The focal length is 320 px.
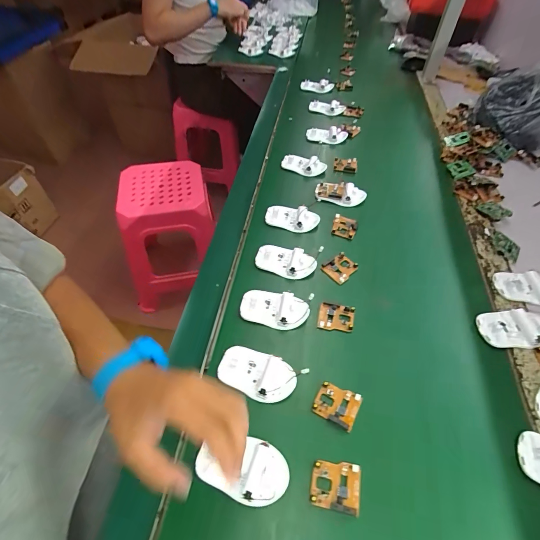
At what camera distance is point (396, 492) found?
2.006 feet

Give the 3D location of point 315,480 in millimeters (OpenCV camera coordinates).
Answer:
(49, 226, 342)

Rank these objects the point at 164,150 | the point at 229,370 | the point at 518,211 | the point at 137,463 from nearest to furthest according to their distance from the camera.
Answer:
the point at 137,463, the point at 229,370, the point at 518,211, the point at 164,150

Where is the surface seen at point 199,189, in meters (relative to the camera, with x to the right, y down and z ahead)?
(-0.254, -0.293, 1.155)

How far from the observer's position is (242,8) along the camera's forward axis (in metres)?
1.063

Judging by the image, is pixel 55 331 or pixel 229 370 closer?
pixel 55 331

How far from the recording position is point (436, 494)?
57.4cm

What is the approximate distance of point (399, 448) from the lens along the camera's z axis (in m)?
0.618

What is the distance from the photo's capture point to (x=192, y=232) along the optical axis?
109.3cm

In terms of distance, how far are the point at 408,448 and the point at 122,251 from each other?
67.97 inches

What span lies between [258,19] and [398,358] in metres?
1.484

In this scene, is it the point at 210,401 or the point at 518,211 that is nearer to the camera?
the point at 210,401

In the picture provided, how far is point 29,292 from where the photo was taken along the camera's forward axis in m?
0.269

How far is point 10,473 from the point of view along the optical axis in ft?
0.832

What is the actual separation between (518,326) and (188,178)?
3.495 feet

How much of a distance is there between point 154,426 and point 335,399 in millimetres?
223

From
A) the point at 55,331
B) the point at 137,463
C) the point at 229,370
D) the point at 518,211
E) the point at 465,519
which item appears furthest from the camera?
the point at 518,211

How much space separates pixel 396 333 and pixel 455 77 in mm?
1010

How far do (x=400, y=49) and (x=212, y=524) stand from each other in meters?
1.610

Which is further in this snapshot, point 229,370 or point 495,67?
point 495,67

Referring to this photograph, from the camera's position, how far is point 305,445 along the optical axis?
69.4cm

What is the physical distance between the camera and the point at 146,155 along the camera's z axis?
176.8 centimetres

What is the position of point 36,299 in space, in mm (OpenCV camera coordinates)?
(-202, 25, 275)
